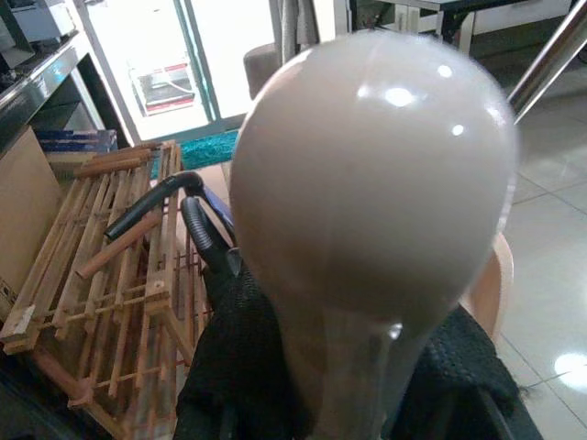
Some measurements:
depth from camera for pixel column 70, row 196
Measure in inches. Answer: 32.6 in.
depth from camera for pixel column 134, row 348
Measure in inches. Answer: 29.0 in.
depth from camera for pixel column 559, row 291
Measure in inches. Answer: 36.8 in.
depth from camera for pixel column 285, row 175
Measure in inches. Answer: 2.1 in.
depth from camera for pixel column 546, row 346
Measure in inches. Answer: 33.1 in.
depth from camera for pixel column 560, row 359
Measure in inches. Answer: 32.1 in.
